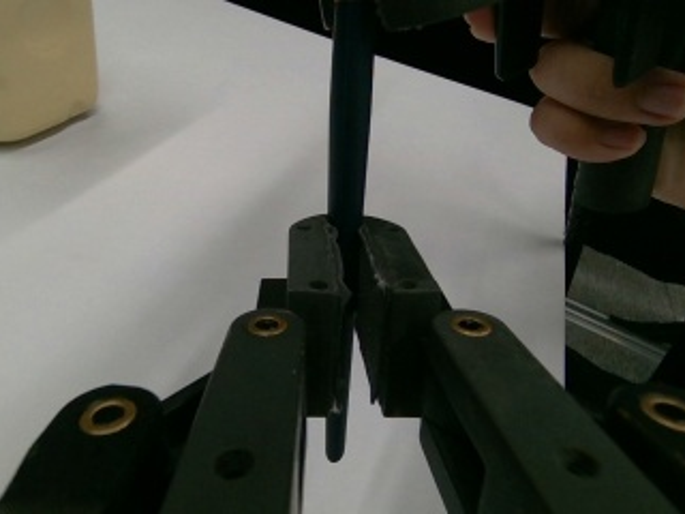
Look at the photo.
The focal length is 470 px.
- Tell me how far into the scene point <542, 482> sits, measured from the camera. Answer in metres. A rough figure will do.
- 0.05 metres.
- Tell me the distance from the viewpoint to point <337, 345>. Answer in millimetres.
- 79 millimetres.
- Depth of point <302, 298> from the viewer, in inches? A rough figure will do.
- 3 inches.
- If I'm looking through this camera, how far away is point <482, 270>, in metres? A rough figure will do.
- 0.27 metres.
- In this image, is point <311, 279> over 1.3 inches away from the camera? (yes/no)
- Yes.
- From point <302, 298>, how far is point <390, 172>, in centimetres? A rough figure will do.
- 26 centimetres.
